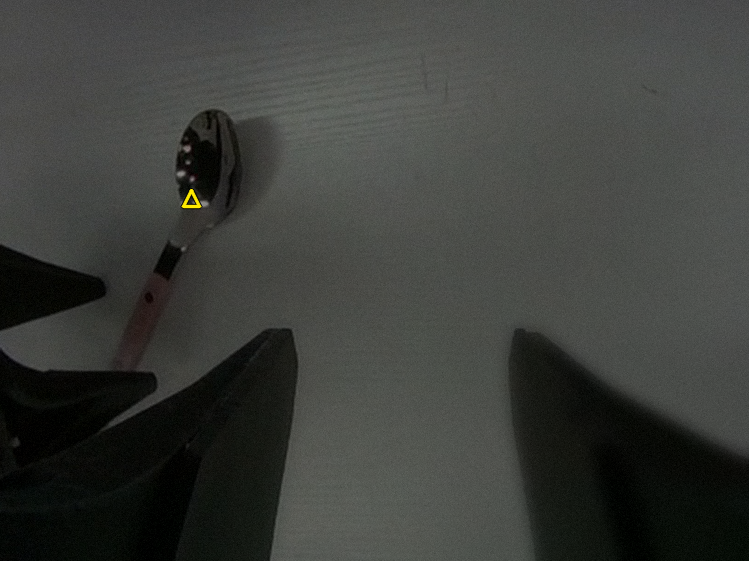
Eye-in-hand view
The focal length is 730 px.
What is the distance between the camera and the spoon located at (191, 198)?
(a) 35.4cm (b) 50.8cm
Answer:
a
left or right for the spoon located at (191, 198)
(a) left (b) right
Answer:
a
